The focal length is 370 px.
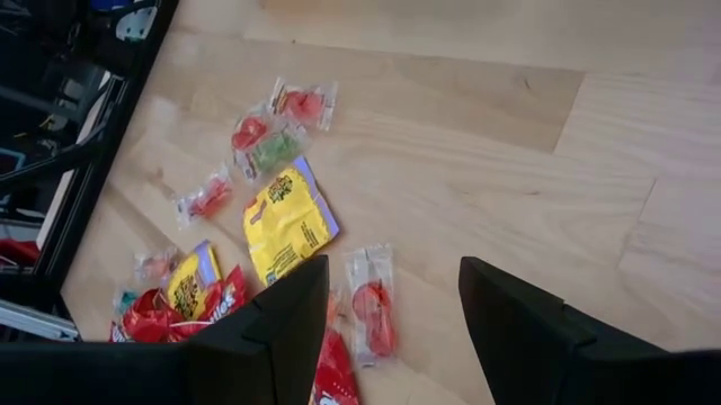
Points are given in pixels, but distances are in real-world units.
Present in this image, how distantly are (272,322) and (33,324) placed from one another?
0.58 meters

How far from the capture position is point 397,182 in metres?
0.25

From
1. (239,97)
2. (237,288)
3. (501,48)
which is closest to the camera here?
(501,48)

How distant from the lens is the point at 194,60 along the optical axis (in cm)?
46.1

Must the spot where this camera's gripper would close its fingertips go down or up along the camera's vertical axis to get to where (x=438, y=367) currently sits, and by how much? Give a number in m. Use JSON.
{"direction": "down", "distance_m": 0.072}

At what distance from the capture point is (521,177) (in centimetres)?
20.1

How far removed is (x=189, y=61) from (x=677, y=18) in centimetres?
48.4

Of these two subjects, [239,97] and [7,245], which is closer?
[239,97]

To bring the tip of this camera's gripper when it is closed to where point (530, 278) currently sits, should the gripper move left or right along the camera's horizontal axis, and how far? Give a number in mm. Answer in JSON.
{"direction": "right", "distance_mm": 77}

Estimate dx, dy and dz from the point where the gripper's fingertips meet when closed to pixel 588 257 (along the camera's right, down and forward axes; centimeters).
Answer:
(9.9, 0.7, 6.5)

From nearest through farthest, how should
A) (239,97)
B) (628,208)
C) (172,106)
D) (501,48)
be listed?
(628,208) → (501,48) → (239,97) → (172,106)

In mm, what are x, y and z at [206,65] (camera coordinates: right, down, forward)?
(-187, -169, 439)

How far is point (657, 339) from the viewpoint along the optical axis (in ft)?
0.50

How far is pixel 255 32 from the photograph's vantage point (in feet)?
1.29

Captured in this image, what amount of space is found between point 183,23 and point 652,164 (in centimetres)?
56.9

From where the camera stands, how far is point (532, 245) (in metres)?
0.19

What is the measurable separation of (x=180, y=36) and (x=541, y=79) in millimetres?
491

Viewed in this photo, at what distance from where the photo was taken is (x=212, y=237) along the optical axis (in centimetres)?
35.0

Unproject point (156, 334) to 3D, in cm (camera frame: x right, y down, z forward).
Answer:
(-19.0, 12.1, 33.6)

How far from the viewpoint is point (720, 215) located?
151 millimetres

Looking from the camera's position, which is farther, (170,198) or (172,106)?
(172,106)

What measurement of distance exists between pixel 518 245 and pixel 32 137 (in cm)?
289.9

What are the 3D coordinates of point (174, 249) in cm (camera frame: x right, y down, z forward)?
(-19.7, 4.7, 38.2)

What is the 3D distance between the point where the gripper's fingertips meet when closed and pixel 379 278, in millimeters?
131

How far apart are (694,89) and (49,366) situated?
0.23 meters

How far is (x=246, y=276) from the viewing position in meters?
0.31

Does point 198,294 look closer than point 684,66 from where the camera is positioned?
No
